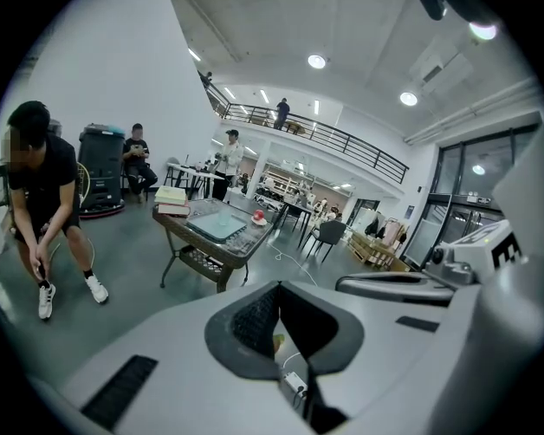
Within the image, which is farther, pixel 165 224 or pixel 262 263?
pixel 262 263

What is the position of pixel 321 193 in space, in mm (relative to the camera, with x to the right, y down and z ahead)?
(2143, -1033, 5376)

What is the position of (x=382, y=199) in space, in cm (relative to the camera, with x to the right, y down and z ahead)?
(462.4, -75.8, 448.4)

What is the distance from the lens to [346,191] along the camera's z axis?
5.082 metres

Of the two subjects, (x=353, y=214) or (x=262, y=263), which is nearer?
(x=262, y=263)

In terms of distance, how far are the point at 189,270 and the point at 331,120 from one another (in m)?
5.986

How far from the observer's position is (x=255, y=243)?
0.680 metres

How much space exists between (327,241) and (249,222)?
1.541 metres

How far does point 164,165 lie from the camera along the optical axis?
7.208 ft

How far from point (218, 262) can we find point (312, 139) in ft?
16.232

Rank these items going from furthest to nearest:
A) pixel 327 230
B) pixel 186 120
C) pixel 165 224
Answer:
1. pixel 186 120
2. pixel 327 230
3. pixel 165 224

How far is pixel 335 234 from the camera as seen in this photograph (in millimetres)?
1944

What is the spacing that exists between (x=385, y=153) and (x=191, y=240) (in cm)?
589.9

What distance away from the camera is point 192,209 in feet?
2.585

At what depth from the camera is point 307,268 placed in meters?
1.903

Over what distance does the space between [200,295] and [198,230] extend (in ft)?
2.279

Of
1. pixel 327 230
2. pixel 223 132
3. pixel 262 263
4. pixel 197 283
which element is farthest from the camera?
pixel 223 132

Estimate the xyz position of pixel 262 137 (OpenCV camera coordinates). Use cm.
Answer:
(-37.8, -298.4, 442.3)

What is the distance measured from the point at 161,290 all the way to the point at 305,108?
6347 mm

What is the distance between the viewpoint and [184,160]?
9.153 ft

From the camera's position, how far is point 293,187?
4.785m

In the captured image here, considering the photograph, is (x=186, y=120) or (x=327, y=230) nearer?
(x=327, y=230)

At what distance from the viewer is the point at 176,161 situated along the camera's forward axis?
2.504m
